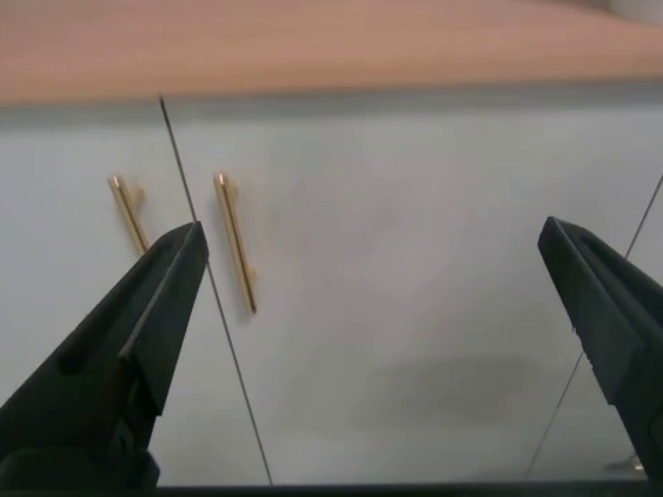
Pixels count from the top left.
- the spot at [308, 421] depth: 60.3 cm
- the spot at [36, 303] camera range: 44.5 cm
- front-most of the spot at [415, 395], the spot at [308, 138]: the spot at [308, 138]
